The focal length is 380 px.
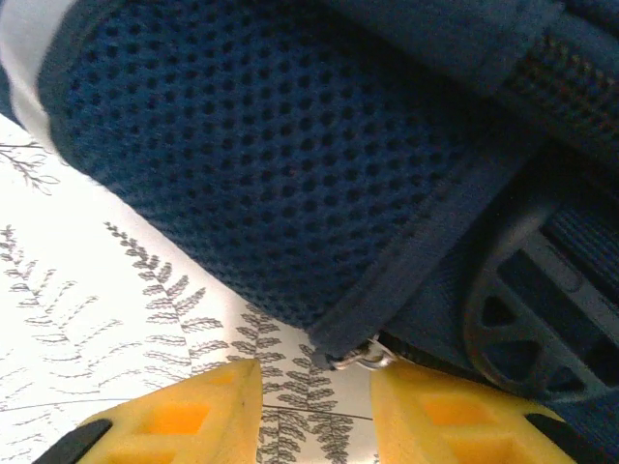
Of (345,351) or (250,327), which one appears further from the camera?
(250,327)

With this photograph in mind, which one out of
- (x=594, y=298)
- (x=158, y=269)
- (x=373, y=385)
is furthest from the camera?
(x=158, y=269)

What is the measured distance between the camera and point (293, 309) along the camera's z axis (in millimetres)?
66

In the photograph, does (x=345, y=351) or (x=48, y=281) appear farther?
(x=48, y=281)

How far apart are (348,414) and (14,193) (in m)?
0.117

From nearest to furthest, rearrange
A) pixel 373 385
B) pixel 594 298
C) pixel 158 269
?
pixel 594 298, pixel 373 385, pixel 158 269

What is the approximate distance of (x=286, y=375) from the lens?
0.109 metres

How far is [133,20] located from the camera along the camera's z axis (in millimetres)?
56

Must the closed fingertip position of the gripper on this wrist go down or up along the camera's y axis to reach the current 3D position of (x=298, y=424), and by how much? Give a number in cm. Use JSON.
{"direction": "down", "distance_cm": 2.0}

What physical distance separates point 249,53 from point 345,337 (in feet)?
0.164

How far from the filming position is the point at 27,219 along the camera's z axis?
0.108 metres

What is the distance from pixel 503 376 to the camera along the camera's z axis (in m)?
0.062

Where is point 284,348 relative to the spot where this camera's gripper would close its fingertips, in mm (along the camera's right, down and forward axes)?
(-9, -2, 16)

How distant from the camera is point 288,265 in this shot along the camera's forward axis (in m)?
0.061

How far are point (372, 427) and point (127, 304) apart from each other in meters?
0.080

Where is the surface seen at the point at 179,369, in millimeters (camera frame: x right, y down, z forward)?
(-38, 39, 107)

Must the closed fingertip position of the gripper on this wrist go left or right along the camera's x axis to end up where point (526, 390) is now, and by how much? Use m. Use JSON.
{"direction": "right", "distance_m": 0.035}

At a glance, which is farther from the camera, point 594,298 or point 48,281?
point 48,281

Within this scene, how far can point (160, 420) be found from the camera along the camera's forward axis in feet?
0.226

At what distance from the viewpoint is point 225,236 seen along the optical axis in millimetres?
61

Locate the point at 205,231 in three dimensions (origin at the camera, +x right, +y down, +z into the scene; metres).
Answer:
(-0.017, 0.000, 0.062)

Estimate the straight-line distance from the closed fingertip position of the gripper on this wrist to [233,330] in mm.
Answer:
30

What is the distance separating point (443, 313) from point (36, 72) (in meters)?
0.074

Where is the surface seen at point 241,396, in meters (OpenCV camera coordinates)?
(-0.014, 0.031, 0.071)

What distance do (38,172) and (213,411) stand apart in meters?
0.091

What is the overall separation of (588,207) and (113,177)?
73 mm

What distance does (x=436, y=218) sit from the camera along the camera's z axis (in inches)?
2.21
